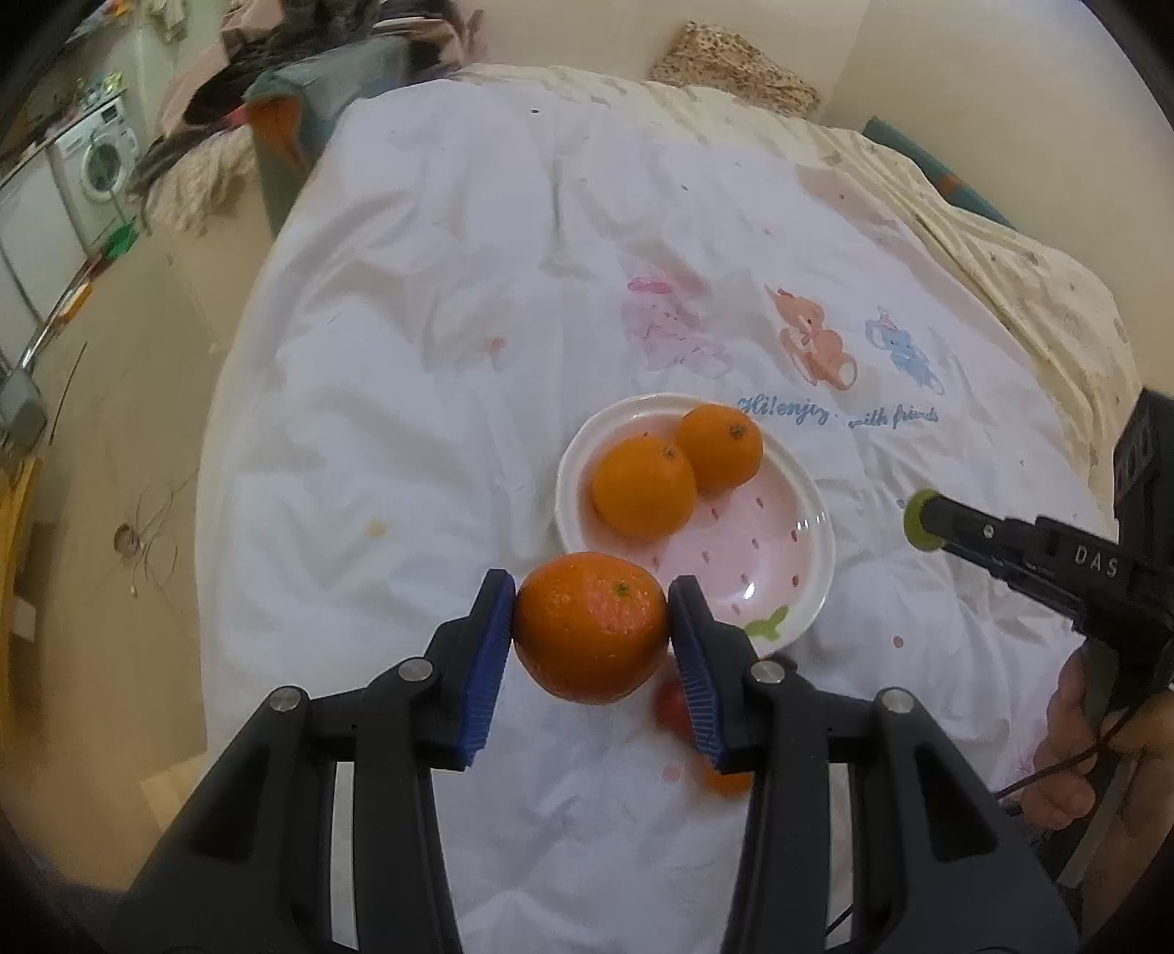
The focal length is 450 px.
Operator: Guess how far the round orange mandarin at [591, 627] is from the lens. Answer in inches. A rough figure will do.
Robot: Roughly 4 inches.
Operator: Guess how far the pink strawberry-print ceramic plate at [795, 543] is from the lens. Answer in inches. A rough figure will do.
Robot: Roughly 12 inches.
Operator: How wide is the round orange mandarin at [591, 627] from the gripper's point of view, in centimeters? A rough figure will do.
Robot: Roughly 4 centimeters.
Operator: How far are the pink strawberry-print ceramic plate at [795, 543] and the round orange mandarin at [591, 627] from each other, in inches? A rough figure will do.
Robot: Roughly 10 inches.
